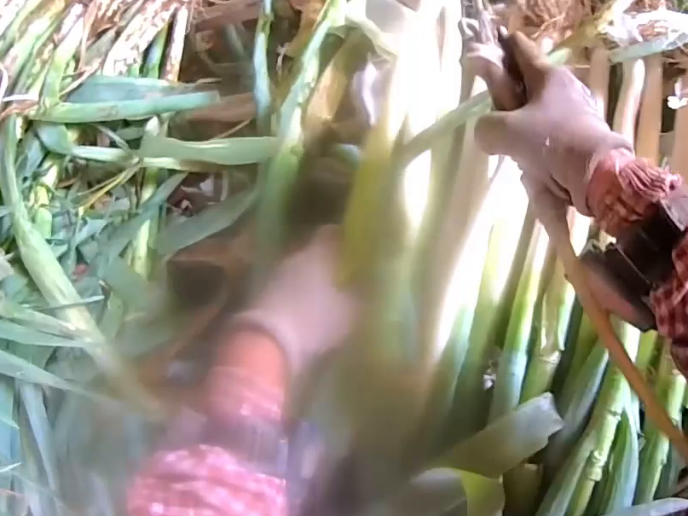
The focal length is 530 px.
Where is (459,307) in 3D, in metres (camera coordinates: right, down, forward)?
(0.092, 0.040, 0.413)

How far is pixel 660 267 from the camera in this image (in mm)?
262

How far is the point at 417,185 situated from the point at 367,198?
54 mm

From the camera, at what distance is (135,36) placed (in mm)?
551

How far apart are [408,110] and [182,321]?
1.125 feet

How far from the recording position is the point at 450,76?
0.496 meters

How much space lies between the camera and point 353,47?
58.1cm

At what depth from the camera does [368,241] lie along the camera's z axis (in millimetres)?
414

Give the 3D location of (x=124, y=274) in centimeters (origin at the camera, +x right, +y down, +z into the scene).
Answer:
(-25.4, 1.6, 56.8)

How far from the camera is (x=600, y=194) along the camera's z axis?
0.910 feet

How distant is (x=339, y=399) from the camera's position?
37.9 cm

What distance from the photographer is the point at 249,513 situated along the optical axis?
26.7 cm

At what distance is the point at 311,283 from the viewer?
1.241 feet

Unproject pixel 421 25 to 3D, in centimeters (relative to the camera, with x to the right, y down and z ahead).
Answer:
(7.1, -23.5, 48.9)

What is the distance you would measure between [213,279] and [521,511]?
0.402 metres
